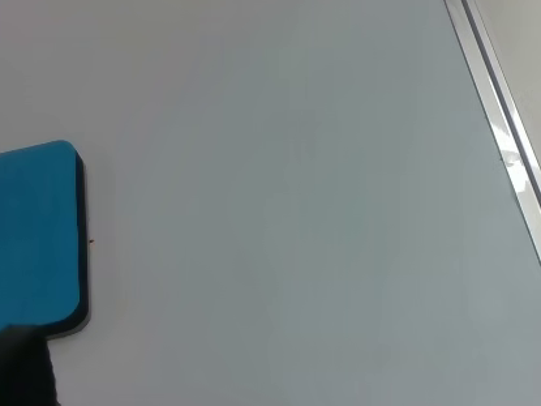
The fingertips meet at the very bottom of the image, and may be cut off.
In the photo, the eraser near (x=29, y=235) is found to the left of the gripper.
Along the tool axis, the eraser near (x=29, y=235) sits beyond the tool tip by 11 in.
